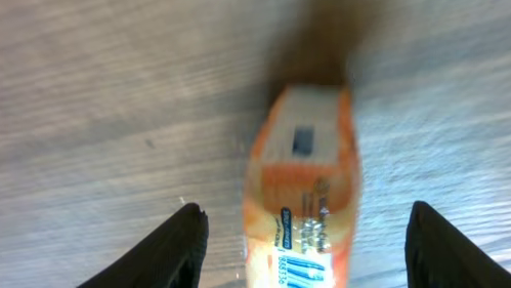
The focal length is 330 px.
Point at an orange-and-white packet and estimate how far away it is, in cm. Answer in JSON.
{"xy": [302, 183], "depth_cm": 7.4}
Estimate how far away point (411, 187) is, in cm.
13.0
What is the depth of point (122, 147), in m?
0.14
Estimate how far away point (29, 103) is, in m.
0.14
